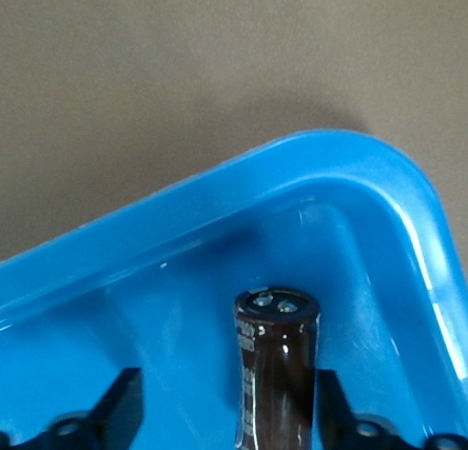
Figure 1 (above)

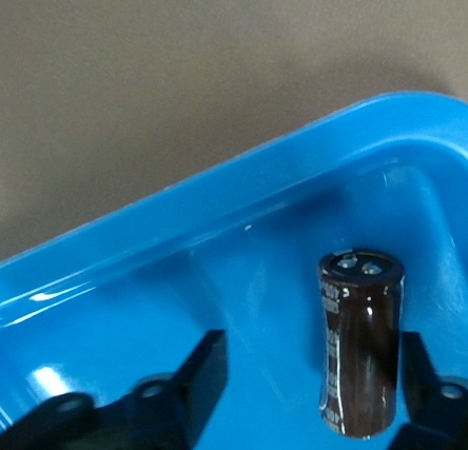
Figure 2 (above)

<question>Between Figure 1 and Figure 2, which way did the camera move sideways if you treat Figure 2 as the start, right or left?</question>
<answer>right</answer>
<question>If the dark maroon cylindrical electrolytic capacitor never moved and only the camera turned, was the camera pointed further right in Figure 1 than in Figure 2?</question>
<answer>yes</answer>
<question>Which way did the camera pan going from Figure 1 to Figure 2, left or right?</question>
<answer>left</answer>
